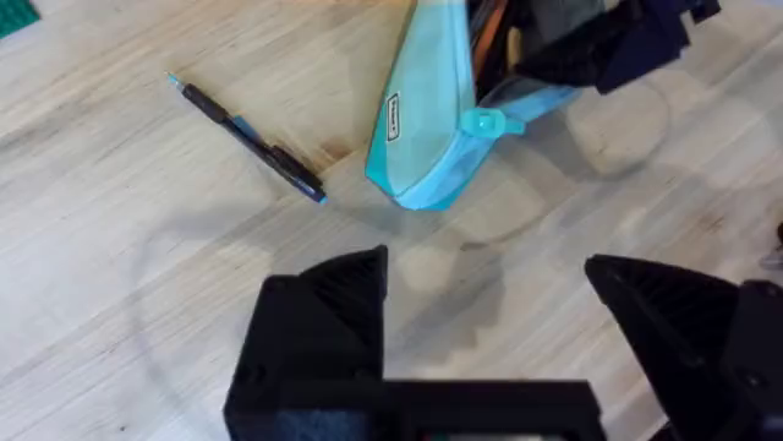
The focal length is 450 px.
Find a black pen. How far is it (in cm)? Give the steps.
Position in the image: (273, 154)
Edges: (172, 74), (326, 197)
Size in the image = sqrt((326 - 172)^2 + (197 - 74)^2) = 197 px
True size: about 14.6 cm
Distance = focal length * true size / size in the image = 450 * 14.6 / 197 = 33.4 cm
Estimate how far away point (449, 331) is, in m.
0.367
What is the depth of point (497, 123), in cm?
27.7
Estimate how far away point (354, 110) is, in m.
0.362
